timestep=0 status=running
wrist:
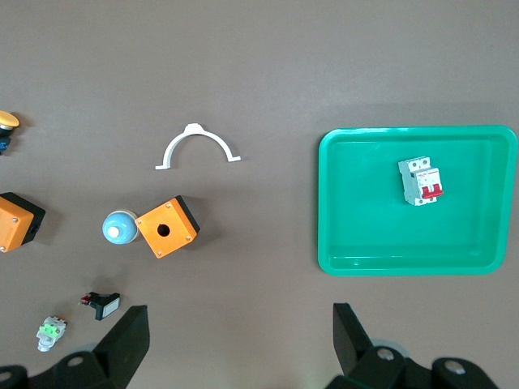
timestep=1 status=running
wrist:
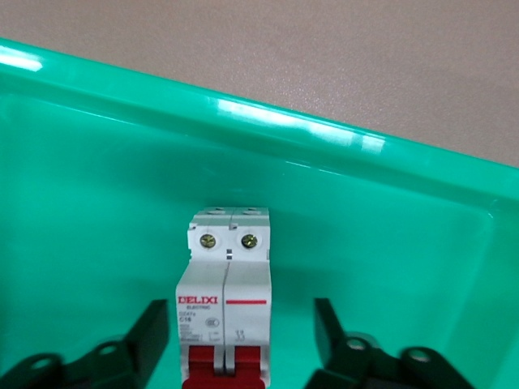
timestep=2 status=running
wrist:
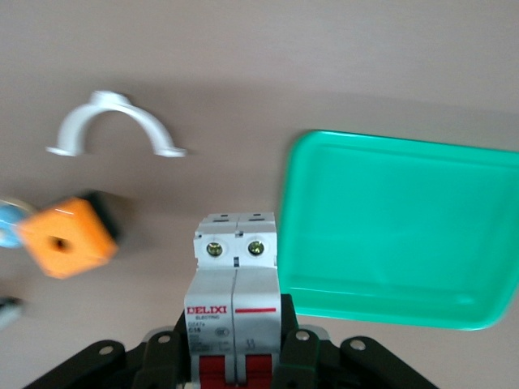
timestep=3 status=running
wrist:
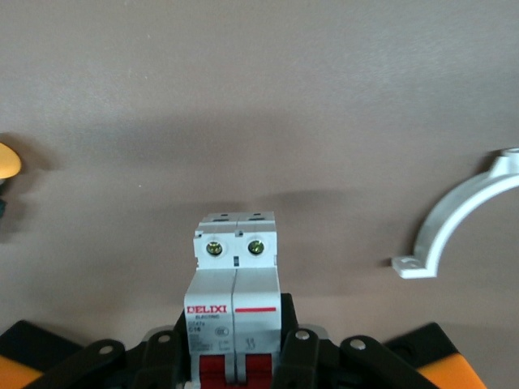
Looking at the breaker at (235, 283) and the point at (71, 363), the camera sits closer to the point at (71, 363).
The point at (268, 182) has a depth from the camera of 20.9 cm.
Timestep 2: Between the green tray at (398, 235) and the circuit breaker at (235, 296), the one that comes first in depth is the circuit breaker.
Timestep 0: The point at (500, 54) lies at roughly 52.0 cm from the camera.
